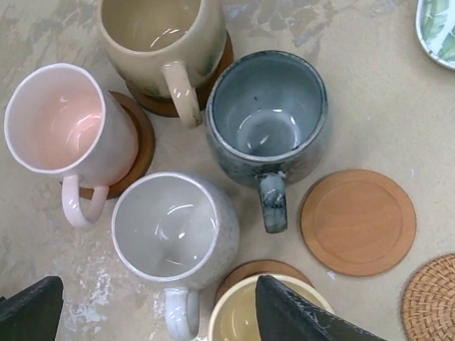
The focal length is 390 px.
Are the gripper and the light blue cup aligned to within 43 millimeters? Return a boolean. -> False
Under 190 millimeters from my fingertips to the rattan coaster at pixel column 448, row 296? Return a boolean. -> False
whats the distance to the plain wooden coaster at pixel column 357, row 215 from the gripper fingers -> I'd put it at 237 millimeters.
